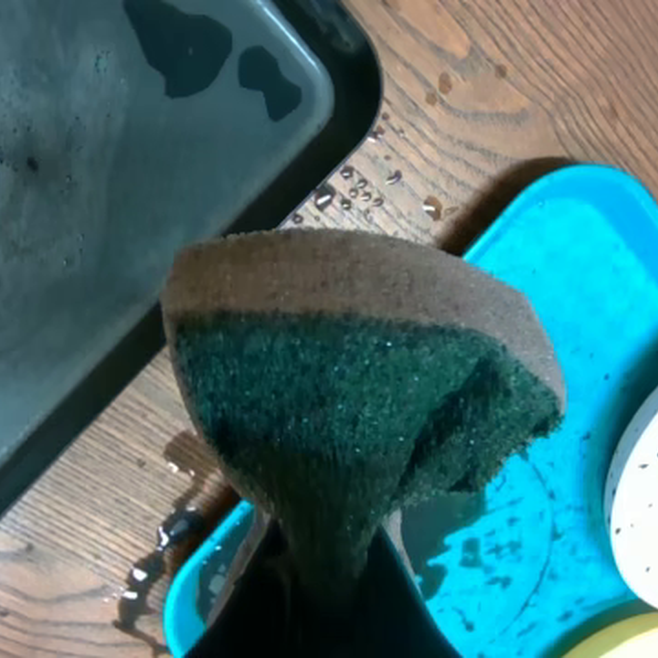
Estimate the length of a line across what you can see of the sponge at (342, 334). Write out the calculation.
True span ≈ 4.1 cm
Opposite edges: (277, 232), (443, 492)
Span in the image = sqrt((443 - 277)^2 + (492 - 232)^2) = 308 px
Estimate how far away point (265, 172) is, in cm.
23.0
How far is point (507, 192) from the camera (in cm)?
26.5
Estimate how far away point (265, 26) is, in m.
0.216
